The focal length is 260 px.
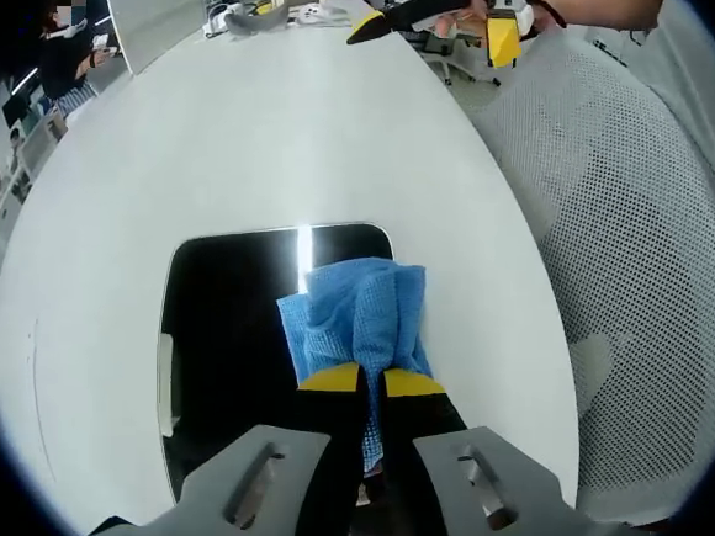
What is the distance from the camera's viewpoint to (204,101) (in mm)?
270

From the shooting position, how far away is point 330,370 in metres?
0.10

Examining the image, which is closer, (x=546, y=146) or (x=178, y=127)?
(x=546, y=146)

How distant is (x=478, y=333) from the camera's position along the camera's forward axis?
14.2 cm

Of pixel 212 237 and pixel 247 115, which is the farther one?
pixel 247 115

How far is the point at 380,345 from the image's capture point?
0.372 ft

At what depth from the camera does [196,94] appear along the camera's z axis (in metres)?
0.29

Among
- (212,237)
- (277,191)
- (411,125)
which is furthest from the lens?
(411,125)

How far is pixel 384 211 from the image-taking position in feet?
0.59

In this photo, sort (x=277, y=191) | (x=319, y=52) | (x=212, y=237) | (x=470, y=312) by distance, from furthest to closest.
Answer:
(x=319, y=52), (x=277, y=191), (x=212, y=237), (x=470, y=312)

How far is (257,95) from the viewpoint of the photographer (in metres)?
0.26

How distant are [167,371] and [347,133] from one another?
243 millimetres

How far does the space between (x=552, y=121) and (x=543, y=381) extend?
0.20 m

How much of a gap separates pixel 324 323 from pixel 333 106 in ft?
0.76

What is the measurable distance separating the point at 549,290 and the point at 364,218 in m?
0.15

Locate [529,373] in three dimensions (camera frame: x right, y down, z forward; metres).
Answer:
(0.108, 0.068, 0.129)

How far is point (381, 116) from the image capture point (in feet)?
0.76

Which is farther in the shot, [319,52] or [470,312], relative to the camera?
[319,52]

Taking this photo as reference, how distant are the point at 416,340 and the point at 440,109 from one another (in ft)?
0.83

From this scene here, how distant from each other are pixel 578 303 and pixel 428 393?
6.26 inches

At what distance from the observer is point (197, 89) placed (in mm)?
297

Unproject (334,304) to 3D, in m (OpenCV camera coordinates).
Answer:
(-0.011, 0.018, 0.124)

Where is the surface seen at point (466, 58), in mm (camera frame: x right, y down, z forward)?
(939, -1813, 1567)
